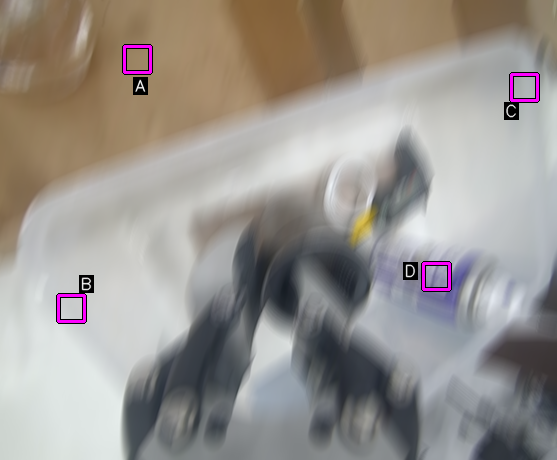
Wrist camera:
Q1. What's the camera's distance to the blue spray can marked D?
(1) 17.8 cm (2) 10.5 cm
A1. 1

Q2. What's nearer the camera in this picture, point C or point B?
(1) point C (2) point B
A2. 2

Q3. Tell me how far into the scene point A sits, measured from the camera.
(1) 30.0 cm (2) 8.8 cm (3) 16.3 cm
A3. 3

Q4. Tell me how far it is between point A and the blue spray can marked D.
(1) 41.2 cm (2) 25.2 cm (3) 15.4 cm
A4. 2

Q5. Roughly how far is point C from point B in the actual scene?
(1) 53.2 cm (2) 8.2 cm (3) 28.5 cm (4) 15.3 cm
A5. 3

